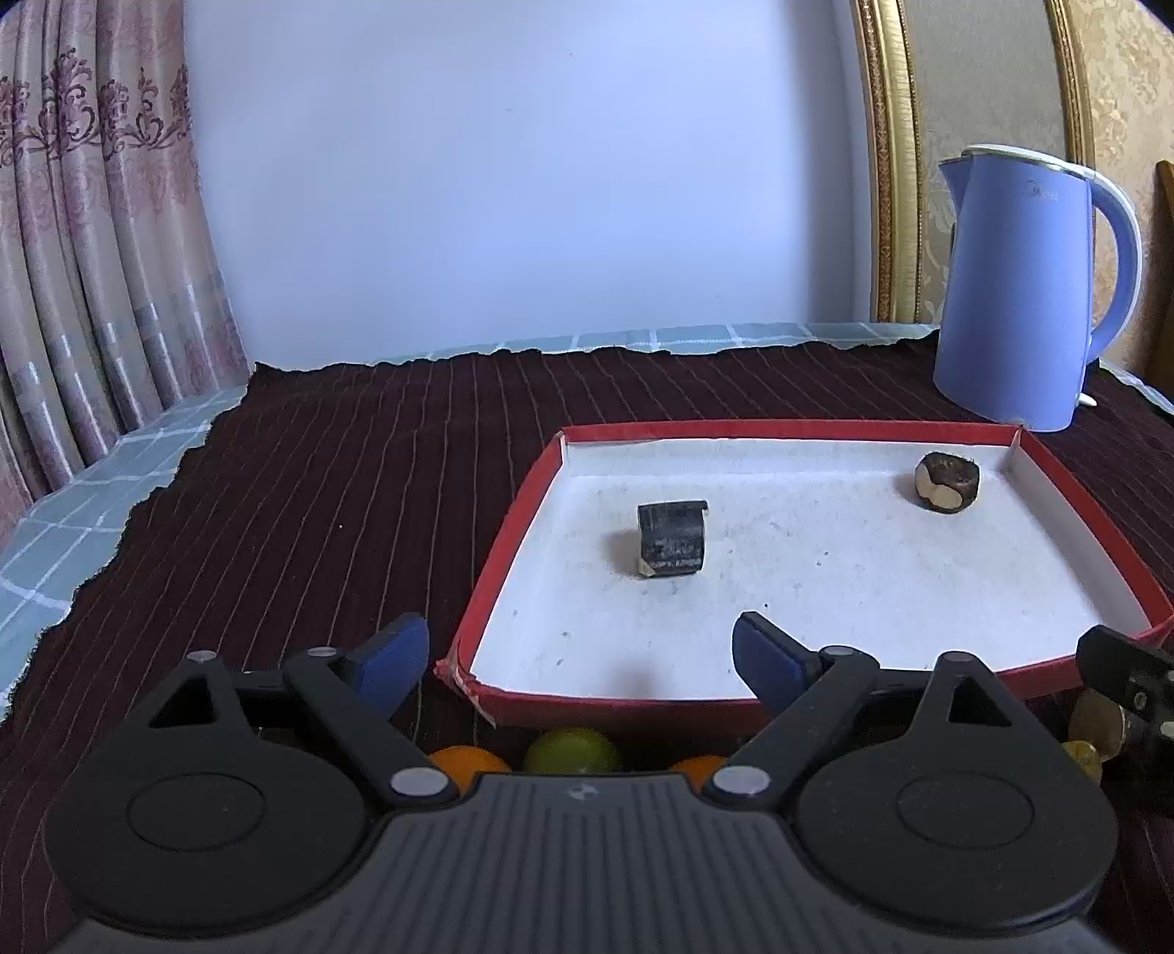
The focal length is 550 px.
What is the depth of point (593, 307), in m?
0.868
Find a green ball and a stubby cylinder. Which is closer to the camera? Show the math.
Green ball: pixel (573, 749), depth ≈ 15.7 cm
Stubby cylinder: pixel (672, 540), depth ≈ 24.3 cm
Comparison: 15.7 < 24.3
Answer: green ball
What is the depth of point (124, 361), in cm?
70.0
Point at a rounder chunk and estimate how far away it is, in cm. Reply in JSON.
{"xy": [947, 481], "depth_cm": 25.9}
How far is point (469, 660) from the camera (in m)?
0.196
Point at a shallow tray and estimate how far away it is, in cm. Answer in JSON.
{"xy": [507, 566], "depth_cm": 24.6}
